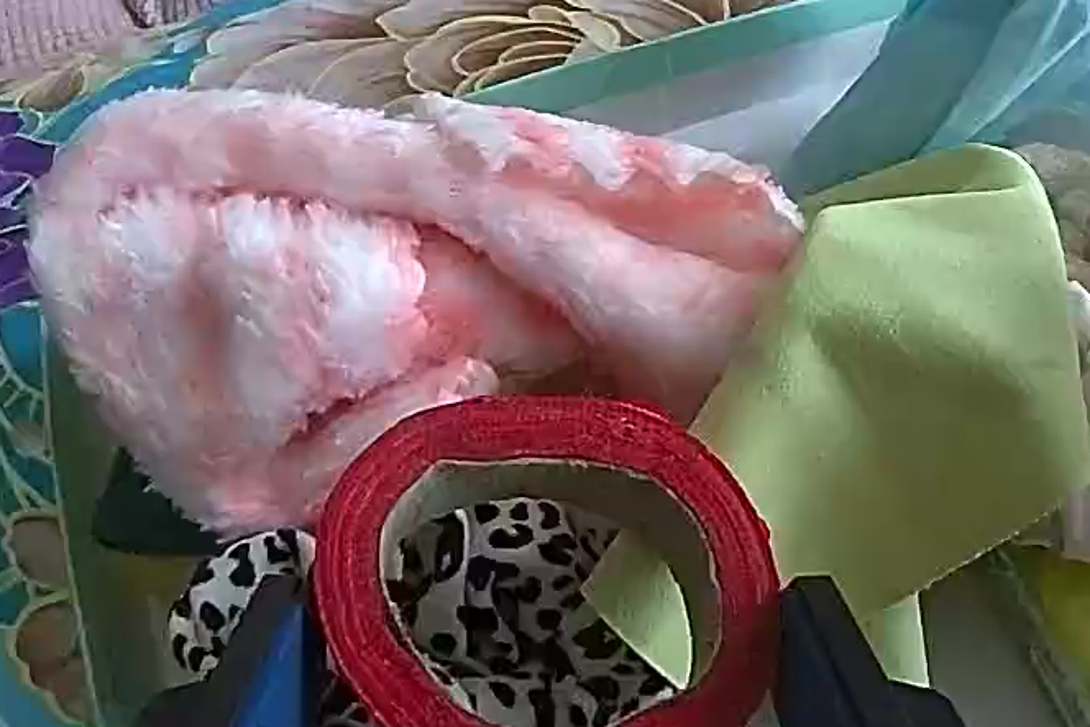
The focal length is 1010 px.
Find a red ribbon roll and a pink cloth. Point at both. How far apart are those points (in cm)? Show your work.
Red ribbon roll: pixel (609, 460), depth ≈ 12.7 cm
Pink cloth: pixel (263, 274), depth ≈ 14.5 cm
Difference across the image ≈ 5.5 cm
Depth difference = 14.5 - 12.7 = 1.8 cm
Straight-line distance = sqrt(difference across the image^2 + depth difference^2) = sqrt(5.5^2 + 1.8^2) = 5.8 cm
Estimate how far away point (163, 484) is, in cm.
14.9
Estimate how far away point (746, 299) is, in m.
0.16
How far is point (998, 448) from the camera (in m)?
0.14
